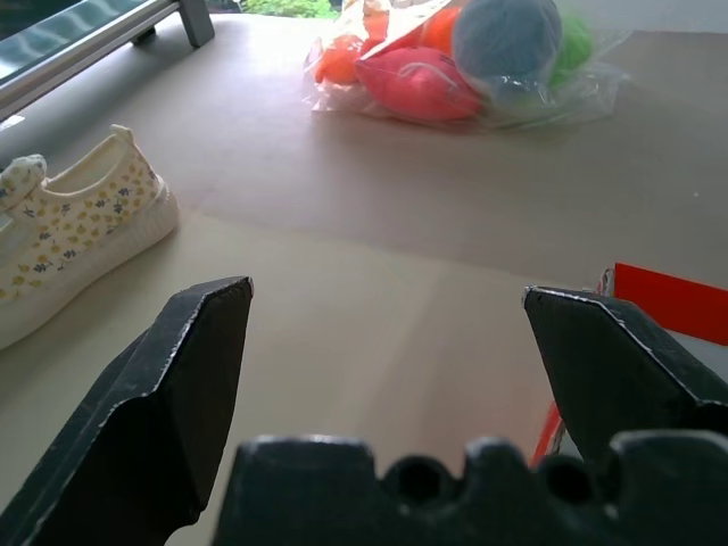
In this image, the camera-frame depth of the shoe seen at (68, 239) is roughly 27 cm.
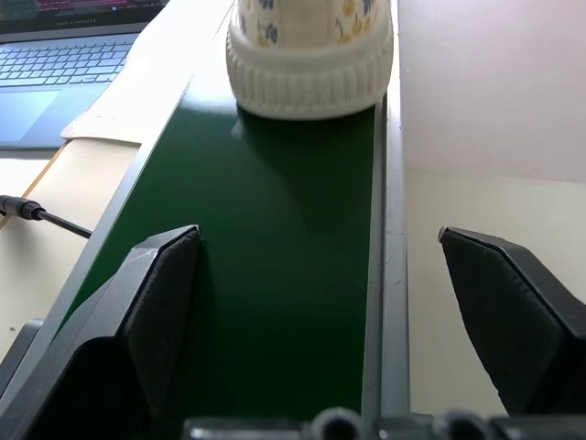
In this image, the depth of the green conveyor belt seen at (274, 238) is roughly 10 cm.
